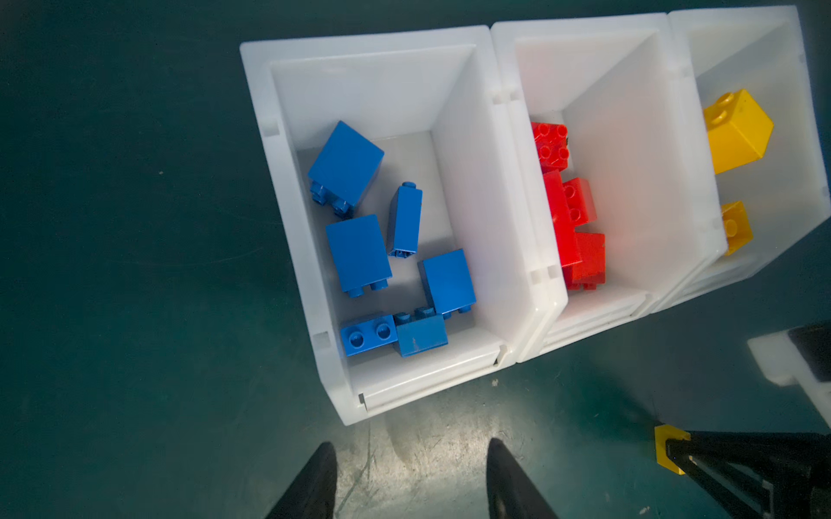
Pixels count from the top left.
If the robot exchanged the positions of the blue brick at (446, 274) and the yellow brick at (740, 126), would the yellow brick at (740, 126) appear on the right or left of the blue brick at (446, 274)? Return JSON.
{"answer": "left"}

If the camera were pointing due south, would the blue brick at (446, 274) be west or east of the yellow brick at (740, 126)? Return JSON.
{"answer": "east"}

